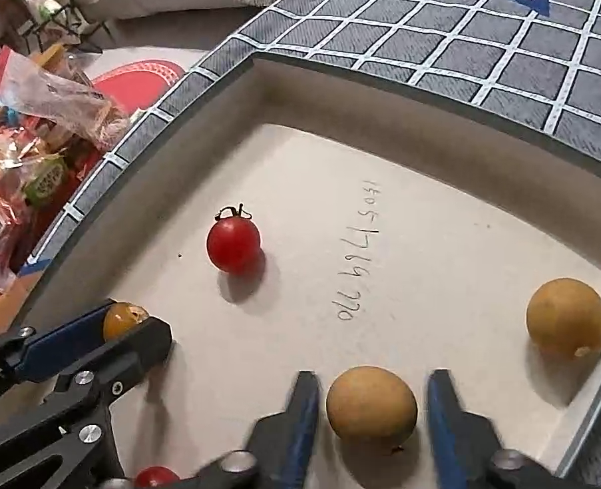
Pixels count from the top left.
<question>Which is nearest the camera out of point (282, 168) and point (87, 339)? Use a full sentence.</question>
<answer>Checking point (282, 168) against point (87, 339), the one with less depth is point (87, 339).</answer>
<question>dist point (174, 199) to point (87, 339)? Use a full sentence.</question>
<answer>Point (174, 199) and point (87, 339) are 85 millimetres apart.</answer>
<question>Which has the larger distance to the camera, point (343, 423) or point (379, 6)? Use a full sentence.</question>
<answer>Between point (343, 423) and point (379, 6), the greater distance from the camera belongs to point (379, 6).</answer>
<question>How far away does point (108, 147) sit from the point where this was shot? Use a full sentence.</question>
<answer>Seen from the camera, point (108, 147) lies at a depth of 572 millimetres.</answer>
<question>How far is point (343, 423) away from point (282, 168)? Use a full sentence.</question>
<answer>Going straight from point (343, 423) to point (282, 168) covers 126 millimetres.</answer>
